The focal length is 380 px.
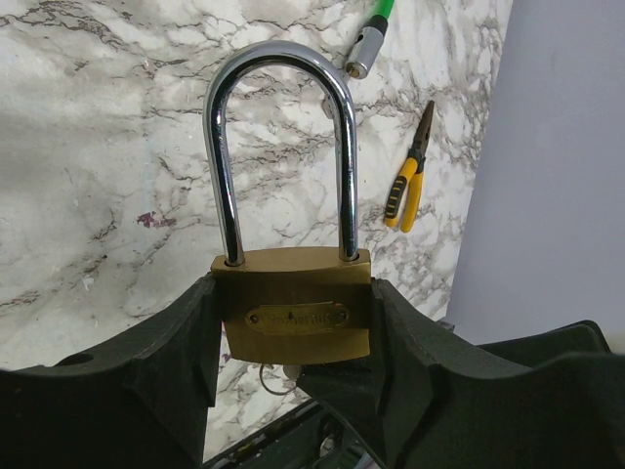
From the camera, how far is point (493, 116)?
2.162 feet

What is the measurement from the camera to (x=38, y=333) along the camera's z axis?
7.78 inches

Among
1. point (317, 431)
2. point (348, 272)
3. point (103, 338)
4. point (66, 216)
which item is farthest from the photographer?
point (317, 431)

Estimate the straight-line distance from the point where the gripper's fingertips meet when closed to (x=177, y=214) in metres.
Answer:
0.130

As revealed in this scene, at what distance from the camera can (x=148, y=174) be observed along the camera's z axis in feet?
0.730

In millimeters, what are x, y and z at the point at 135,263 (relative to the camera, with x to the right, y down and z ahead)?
(-109, 14, 229)

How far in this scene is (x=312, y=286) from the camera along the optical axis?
133 mm

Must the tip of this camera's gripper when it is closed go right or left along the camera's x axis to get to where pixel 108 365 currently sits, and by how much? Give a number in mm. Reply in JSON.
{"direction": "left", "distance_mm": 29}

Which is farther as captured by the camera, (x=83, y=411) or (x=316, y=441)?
(x=316, y=441)

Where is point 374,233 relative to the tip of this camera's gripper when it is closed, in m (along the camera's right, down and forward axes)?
(0.074, -0.026, 0.293)

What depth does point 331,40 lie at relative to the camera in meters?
0.312

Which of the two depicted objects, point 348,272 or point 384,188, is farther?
point 384,188

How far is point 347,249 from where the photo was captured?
132 mm

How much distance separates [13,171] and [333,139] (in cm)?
23.8

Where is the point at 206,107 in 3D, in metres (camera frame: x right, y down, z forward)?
(-0.032, -0.039, 0.113)

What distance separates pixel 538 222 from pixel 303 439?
502 mm

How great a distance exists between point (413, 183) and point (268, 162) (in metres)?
0.235

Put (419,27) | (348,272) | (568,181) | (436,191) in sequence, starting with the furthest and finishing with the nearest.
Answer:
(568,181), (436,191), (419,27), (348,272)

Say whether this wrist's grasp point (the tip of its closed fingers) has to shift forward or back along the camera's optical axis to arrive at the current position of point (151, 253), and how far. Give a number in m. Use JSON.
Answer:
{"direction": "forward", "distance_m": 0.087}

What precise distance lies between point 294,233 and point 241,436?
7.52 inches

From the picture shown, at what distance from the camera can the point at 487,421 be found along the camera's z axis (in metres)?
0.052

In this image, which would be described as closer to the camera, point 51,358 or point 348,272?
point 348,272

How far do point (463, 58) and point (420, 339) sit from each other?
537 millimetres

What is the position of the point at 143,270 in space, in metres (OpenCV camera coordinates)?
(-0.106, 0.019, 0.234)

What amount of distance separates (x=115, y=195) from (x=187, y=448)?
159mm

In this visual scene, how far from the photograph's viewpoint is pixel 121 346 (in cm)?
8.1

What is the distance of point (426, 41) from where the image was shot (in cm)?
43.0
